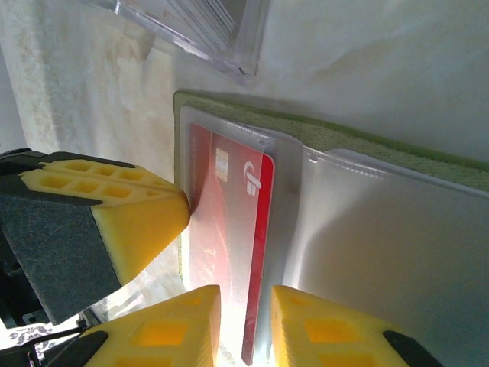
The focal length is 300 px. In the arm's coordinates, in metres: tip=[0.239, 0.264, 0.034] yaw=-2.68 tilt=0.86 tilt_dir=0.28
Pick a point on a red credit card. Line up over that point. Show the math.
Red credit card: at (231, 175)
Going straight down, the gripper lands at: (264, 289)
Gap right in the picture ≈ -0.016 m
Gap up in the picture ≈ 0.035 m
Picture right, in the arm's axes = (cos(yaw), sin(yaw)) = (cos(-2.68), sin(-2.68)) = (-0.895, -0.445)
Picture up, in the arm's axes = (-sin(yaw), cos(yaw)) = (0.445, -0.895)
Move = gap right × picture right + gap up × picture up = -0.016 × (-0.895, -0.445) + 0.035 × (0.445, -0.895) = (0.030, -0.024) m
Goal = tip + move = (0.239, 0.264) + (0.030, -0.024) = (0.269, 0.240) m
Distance to move = √(0.030² + (-0.024)²) = 0.038 m
Lined up before the move (within 0.02 m)? 0.038 ≥ 0.02, so no
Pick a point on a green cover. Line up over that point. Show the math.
Green cover: at (322, 135)
Going straight down, the gripper lands at: (264, 289)
Gap right in the picture ≈ 0.007 m
Gap up in the picture ≈ 0.049 m
Picture right, in the arm's axes = (cos(yaw), sin(yaw)) = (cos(-2.68), sin(-2.68)) = (-0.895, -0.445)
Picture up, in the arm's axes = (-sin(yaw), cos(yaw)) = (0.445, -0.895)
Move = gap right × picture right + gap up × picture up = 0.007 × (-0.895, -0.445) + 0.049 × (0.445, -0.895) = (0.016, -0.047) m
Goal = tip + move = (0.239, 0.264) + (0.016, -0.047) = (0.255, 0.217) m
Distance to move = √(0.016² + (-0.047)²) = 0.050 m
Lined up before the move (within 0.02 m)? 0.050 ≥ 0.02, so no
